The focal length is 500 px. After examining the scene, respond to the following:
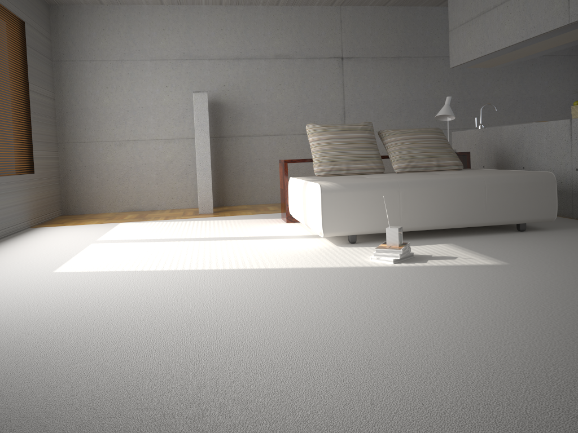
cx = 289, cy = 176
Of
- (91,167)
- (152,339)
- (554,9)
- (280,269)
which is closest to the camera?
(152,339)

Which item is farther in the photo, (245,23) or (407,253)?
(245,23)

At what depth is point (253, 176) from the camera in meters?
7.95

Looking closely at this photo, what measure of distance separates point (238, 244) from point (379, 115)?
4.63m

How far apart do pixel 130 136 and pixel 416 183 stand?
4955 mm

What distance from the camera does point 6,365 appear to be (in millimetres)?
1925

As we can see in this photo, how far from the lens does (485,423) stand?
139cm

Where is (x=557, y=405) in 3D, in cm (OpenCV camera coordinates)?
(79, 67, 147)

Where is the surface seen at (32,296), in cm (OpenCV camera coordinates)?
(-151, 70, 293)

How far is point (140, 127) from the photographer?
25.1ft

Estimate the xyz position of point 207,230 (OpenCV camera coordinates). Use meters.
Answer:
(-0.87, 0.57, 5.33)

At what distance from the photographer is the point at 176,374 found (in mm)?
1786

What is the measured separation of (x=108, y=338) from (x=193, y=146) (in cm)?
578

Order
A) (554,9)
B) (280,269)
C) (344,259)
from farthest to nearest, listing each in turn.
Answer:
(554,9) → (344,259) → (280,269)

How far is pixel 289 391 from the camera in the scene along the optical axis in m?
1.62

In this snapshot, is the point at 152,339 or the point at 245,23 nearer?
the point at 152,339

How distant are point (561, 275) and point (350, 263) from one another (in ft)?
4.19

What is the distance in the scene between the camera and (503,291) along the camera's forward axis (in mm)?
2638

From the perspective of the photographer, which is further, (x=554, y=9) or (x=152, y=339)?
(x=554, y=9)

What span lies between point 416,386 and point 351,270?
163 cm

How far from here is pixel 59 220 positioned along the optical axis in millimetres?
6899

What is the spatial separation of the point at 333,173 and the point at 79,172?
4.25m

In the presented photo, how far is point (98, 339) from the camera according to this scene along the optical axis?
217cm
